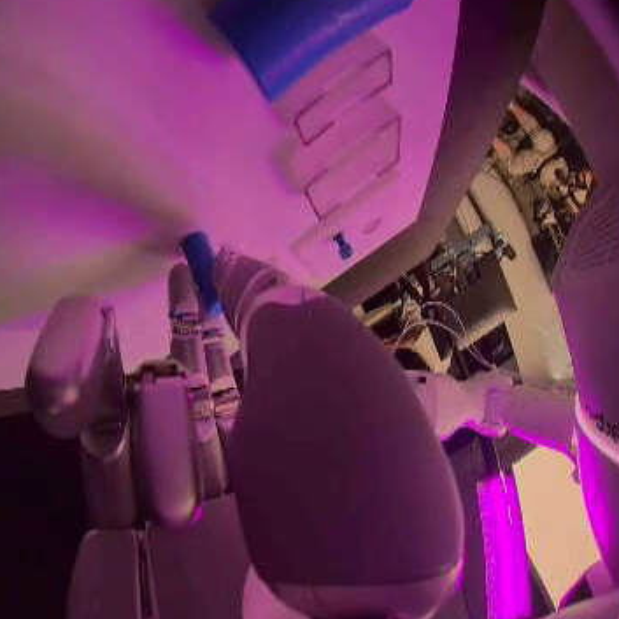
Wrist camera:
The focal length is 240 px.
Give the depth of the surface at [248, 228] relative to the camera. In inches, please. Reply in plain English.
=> 6.3 in.
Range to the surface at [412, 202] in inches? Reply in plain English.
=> Estimated at 11.1 in.
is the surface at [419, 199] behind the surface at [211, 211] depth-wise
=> yes
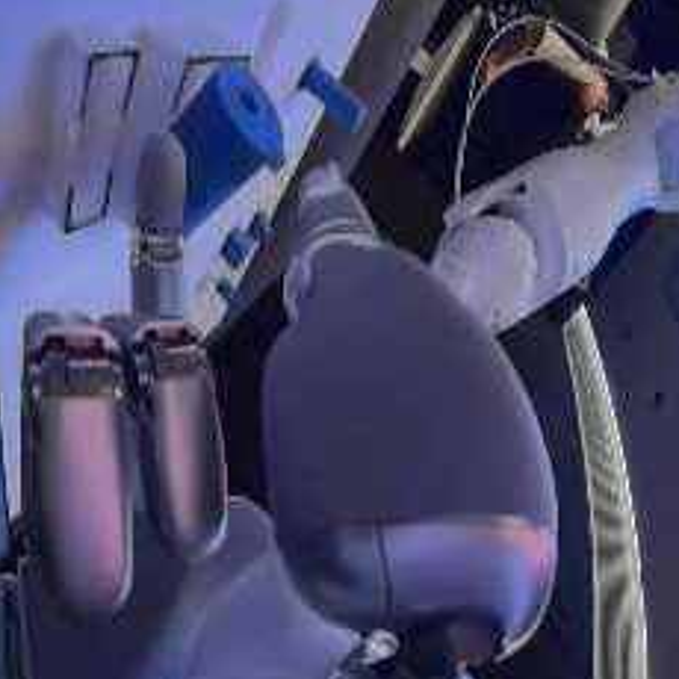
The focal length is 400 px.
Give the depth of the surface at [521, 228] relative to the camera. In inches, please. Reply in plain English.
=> 14.7 in.
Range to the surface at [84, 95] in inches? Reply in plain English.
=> Estimated at 3.2 in.
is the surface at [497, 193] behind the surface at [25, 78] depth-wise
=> yes
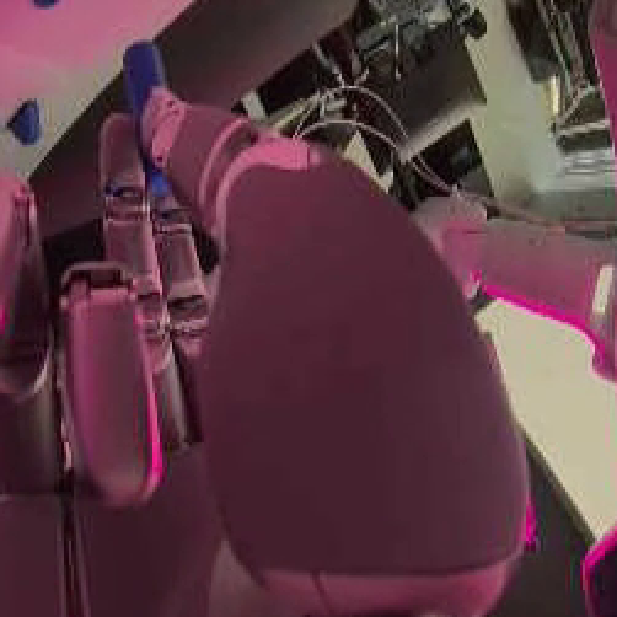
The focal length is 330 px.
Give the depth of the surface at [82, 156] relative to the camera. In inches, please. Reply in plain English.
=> 11.0 in.
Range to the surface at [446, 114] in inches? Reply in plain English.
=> Estimated at 50.6 in.
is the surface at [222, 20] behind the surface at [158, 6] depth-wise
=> yes
